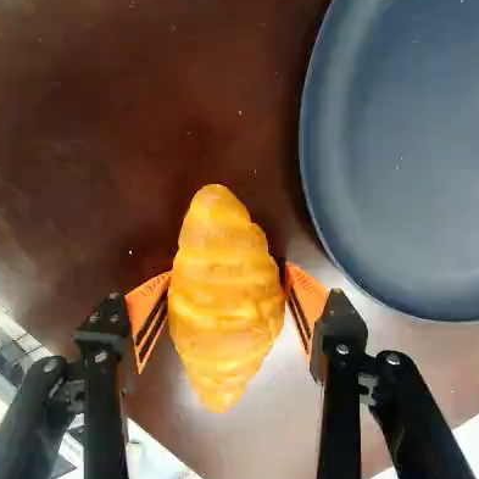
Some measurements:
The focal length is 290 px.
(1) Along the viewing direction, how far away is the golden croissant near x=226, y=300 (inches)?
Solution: 5.8 in
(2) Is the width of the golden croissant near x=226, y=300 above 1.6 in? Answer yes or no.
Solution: yes
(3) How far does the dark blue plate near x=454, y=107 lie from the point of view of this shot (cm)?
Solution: 17.2 cm
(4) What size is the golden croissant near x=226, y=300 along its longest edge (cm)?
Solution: 13.1 cm
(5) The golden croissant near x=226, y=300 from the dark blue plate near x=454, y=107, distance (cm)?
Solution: 17.7 cm
